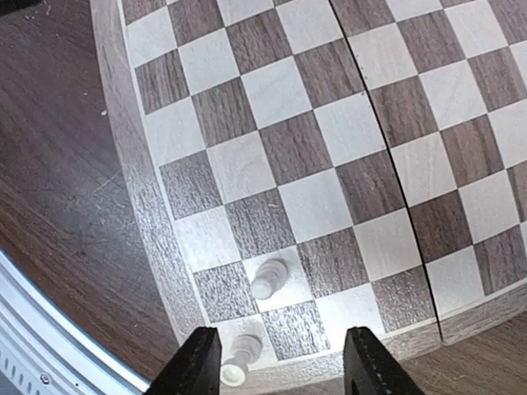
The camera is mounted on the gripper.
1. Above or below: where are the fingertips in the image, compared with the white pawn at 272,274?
In the image, the fingertips are below the white pawn at 272,274.
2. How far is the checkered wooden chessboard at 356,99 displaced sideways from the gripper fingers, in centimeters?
Best guess: 3.8 cm right.
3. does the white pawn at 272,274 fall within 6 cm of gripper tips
nope
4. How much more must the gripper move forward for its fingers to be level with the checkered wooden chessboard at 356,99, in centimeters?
10.8 cm from the fingertips.
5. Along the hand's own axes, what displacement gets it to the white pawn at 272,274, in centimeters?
Move the gripper 0.4 cm left, 3.6 cm down and 7.1 cm forward.
